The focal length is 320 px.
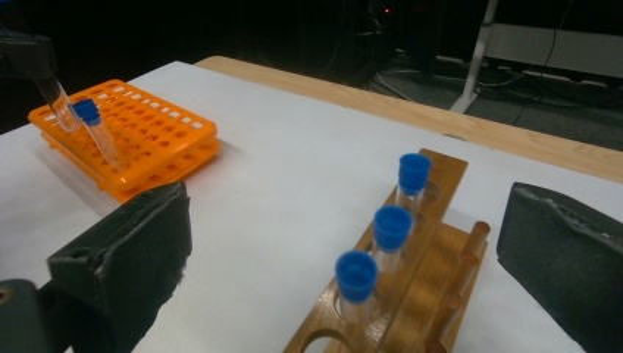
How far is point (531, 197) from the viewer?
7.5 cm

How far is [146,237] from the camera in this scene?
2.64 inches

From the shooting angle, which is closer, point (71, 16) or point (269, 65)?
point (71, 16)

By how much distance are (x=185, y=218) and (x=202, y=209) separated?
258mm

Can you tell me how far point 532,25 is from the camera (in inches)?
62.62

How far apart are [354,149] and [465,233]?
164 millimetres

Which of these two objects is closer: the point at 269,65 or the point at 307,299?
the point at 307,299

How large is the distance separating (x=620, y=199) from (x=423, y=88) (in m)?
1.644

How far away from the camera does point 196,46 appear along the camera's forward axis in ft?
4.641

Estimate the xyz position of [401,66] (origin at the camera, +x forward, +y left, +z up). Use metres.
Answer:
(2.052, -0.586, 0.703)

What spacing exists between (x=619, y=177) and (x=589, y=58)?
1.325 meters

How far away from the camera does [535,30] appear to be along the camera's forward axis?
133.5 cm

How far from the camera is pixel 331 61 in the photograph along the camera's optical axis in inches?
63.04

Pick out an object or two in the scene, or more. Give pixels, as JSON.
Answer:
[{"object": "wooden tube rack", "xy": [434, 243]}]

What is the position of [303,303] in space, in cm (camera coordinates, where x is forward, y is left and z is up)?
(24.5, 0.6, -9.8)

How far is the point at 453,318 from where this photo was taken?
169mm

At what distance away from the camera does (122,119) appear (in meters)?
0.387

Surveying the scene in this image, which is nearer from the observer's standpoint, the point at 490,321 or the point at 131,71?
the point at 490,321
